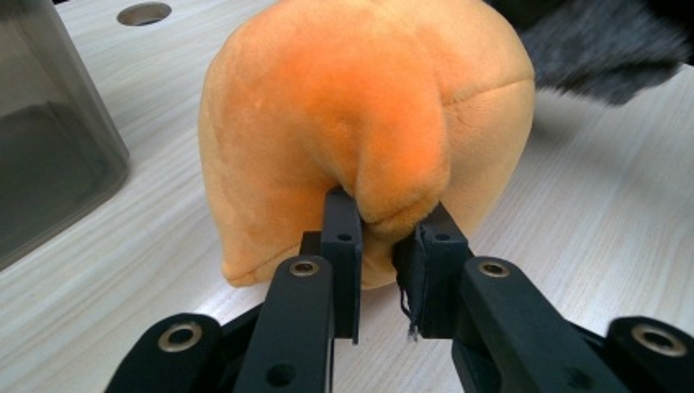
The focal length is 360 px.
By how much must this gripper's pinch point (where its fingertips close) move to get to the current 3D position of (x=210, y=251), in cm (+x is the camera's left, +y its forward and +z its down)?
(7.9, 6.7, 2.0)

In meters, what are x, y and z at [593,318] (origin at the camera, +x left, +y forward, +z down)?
(-0.113, 0.161, 0.056)

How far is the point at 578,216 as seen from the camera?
19.7 centimetres

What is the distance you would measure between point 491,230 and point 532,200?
0.116 feet

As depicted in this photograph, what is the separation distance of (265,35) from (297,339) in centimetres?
7.0

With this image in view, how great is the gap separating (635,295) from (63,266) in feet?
0.914

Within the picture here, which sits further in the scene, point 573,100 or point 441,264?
point 573,100

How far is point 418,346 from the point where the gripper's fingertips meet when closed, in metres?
0.073

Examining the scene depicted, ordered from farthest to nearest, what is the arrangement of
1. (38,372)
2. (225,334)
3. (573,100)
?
(573,100), (38,372), (225,334)

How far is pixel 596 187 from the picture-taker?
0.211 m

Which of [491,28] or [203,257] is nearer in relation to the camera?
[491,28]

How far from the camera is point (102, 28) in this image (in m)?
0.323

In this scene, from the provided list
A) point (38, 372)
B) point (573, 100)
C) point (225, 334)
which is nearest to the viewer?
point (225, 334)

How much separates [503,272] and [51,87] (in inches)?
7.46

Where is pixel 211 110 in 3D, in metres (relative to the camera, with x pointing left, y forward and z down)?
(0.038, 0.099, -0.024)

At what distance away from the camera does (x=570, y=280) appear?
173 millimetres

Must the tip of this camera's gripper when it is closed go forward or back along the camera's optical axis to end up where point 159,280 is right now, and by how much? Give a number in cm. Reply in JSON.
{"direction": "forward", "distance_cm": 5.7}

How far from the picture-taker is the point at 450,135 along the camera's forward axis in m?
0.088

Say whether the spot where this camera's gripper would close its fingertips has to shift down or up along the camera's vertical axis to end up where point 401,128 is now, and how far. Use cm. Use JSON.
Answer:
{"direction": "up", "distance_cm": 2.3}

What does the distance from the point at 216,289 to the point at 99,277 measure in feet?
0.192

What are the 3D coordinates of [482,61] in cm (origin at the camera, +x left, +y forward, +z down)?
(-3.3, 8.6, -3.3)

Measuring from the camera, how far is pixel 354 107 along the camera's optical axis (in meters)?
0.081

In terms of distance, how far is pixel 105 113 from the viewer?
0.186 meters

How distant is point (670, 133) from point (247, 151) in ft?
0.948

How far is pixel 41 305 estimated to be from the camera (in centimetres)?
16.2

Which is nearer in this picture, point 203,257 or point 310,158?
point 310,158

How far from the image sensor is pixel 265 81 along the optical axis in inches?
3.41
